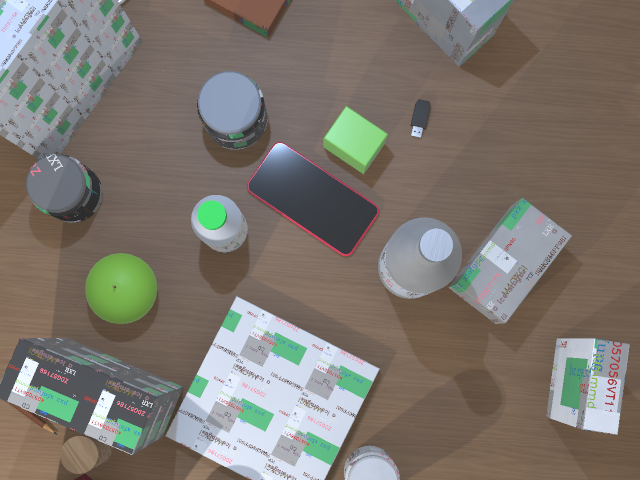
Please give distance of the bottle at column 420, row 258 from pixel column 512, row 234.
0.23m.

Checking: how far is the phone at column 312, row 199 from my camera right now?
1.29m.

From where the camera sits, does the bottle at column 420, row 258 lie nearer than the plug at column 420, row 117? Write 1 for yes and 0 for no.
1

